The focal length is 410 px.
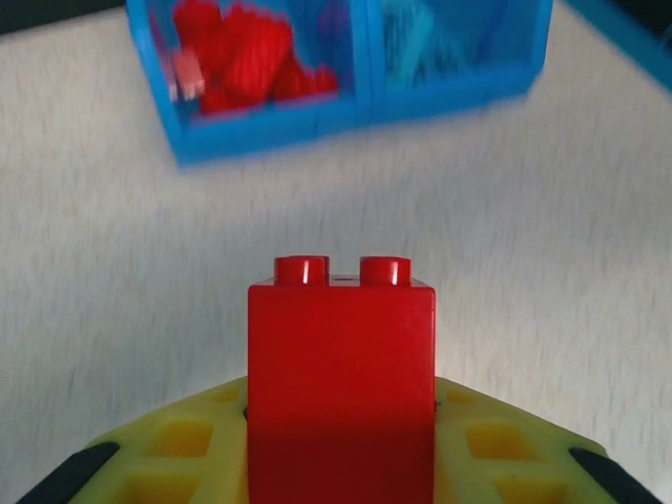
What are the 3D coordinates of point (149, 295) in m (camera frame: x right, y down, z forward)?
(-0.133, 0.031, 0.290)

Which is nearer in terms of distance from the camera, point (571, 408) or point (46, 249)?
point (571, 408)

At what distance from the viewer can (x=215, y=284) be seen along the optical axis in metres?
0.297

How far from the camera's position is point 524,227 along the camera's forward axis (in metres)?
0.334

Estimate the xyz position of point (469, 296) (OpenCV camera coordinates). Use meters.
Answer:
(0.100, 0.034, 0.304)

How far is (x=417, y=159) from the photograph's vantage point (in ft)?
1.179

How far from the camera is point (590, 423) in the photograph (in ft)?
0.880

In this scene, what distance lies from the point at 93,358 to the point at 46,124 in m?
0.221

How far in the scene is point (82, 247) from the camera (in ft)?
0.997

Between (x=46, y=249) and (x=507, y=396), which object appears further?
(x=46, y=249)

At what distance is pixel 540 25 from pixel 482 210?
0.151 meters

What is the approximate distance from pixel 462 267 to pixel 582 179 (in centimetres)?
15.1

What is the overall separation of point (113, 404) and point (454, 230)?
0.272m

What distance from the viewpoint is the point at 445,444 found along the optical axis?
6.4 centimetres

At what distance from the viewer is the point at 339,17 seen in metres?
0.299

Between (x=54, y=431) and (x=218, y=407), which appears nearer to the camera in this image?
(x=218, y=407)

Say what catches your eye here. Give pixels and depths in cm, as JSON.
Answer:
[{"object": "red brick", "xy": [341, 368], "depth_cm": 6.6}]

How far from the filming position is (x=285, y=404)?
6.6 centimetres
